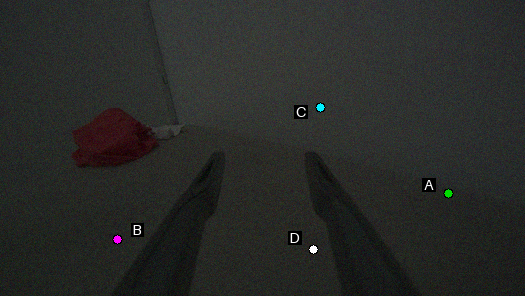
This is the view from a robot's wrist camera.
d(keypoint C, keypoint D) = 43 centimeters
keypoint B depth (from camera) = 24 centimeters
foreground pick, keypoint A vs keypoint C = keypoint A
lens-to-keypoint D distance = 21 centimeters
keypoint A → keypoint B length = 48 centimeters
